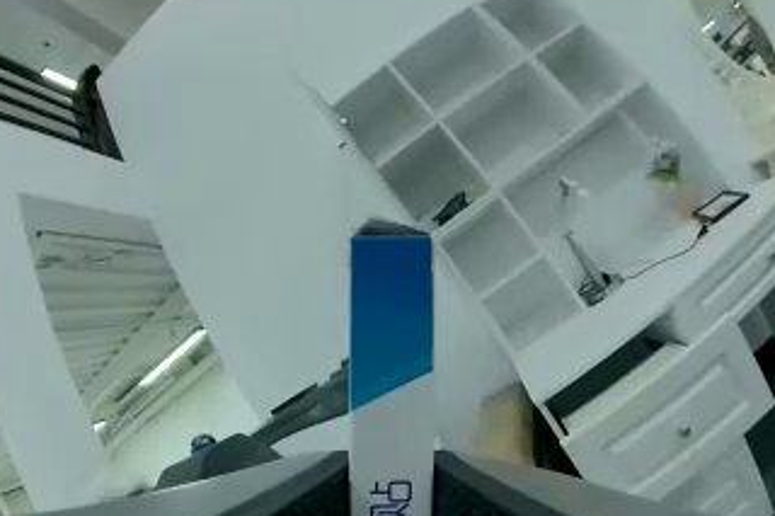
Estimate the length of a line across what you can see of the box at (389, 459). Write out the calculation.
Real size ≈ 2.2 cm
Edges: (349, 459), (432, 459)
Size in the image = 432 - 349 = 83 px
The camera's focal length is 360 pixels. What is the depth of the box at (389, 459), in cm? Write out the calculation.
Distance from the camera = focal length * real size / size in the image = 360 * 2.2 / 83 = 9.5 cm
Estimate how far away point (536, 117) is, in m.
1.326
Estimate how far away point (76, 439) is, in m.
0.819
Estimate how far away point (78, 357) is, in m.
2.875
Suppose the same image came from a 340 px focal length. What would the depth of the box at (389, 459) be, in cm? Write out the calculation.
Distance from the camera = focal length * real size / size in the image = 340 * 2.2 / 83 = 9.0 cm
